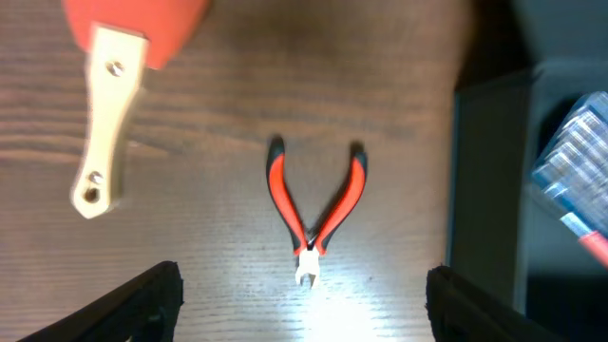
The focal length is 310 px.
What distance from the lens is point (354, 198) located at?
22.3 cm

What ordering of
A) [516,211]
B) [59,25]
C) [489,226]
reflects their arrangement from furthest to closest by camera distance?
1. [59,25]
2. [489,226]
3. [516,211]

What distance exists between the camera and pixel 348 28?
223 millimetres

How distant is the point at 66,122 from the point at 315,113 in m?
0.181

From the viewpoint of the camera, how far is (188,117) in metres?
0.224

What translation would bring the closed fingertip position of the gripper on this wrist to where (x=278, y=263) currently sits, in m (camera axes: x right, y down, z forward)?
(-0.020, 0.037, 0.142)

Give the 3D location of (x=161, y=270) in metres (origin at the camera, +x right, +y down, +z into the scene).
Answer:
(-0.040, 0.027, 0.085)

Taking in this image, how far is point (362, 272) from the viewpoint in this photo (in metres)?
0.240

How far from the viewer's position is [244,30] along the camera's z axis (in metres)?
0.220

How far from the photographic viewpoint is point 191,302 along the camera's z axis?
0.237 m

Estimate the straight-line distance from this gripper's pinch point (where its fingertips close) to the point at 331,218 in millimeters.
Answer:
132

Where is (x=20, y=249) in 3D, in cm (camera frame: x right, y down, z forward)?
(-21.3, 5.8, 22.8)

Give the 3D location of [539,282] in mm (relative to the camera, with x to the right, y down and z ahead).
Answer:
(187, 89, 245)

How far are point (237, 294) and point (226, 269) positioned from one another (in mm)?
22

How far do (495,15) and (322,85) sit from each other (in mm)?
139

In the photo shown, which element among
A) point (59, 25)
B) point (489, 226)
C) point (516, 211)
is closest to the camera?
point (516, 211)

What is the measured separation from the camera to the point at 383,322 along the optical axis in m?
0.244

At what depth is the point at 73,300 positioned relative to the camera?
23.4 cm

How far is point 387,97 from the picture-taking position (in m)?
0.229

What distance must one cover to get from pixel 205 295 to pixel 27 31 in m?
0.228

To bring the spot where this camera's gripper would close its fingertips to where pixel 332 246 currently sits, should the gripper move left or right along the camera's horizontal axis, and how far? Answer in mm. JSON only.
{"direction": "right", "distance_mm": 22}

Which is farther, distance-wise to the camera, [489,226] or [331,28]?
[331,28]

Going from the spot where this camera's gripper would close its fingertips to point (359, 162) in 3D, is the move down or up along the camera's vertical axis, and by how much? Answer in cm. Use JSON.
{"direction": "up", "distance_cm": 4.0}

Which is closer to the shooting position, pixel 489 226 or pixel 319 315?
pixel 489 226

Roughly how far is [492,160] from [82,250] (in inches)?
11.56

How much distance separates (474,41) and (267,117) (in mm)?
164

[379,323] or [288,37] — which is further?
[379,323]
